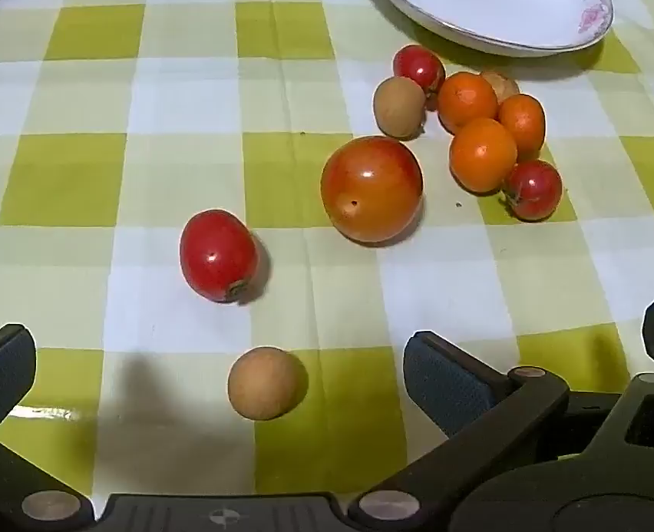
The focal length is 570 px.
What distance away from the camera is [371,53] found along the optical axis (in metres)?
0.322

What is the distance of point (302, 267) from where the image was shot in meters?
0.242

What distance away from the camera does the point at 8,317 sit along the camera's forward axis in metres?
0.205

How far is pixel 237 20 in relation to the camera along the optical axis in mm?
322

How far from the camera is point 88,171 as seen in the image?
24.8cm

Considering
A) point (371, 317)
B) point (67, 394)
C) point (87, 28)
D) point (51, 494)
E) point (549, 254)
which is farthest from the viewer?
point (87, 28)

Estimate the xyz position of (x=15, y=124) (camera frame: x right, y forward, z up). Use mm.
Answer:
(-158, 255, 71)

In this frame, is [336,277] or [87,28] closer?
[336,277]

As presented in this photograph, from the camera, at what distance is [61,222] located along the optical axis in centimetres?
23.2

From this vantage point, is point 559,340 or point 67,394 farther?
point 559,340

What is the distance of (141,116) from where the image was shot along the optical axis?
27.1 centimetres

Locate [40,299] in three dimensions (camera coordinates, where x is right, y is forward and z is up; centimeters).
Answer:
(-11.5, 21.2, -1.5)

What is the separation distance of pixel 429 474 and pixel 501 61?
0.319m

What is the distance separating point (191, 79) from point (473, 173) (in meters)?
0.155

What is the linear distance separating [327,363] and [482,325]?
0.071 meters

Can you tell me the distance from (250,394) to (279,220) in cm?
8.8

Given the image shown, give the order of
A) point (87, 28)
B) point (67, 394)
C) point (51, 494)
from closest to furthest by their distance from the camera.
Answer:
point (51, 494) < point (67, 394) < point (87, 28)

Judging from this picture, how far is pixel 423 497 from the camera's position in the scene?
6.8cm

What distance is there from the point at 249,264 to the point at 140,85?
135 mm

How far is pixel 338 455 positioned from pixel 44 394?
0.365 ft

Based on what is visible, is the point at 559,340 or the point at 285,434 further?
the point at 559,340

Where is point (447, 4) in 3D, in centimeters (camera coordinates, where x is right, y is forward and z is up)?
(8.7, 35.0, 17.0)

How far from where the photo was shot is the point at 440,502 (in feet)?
0.220
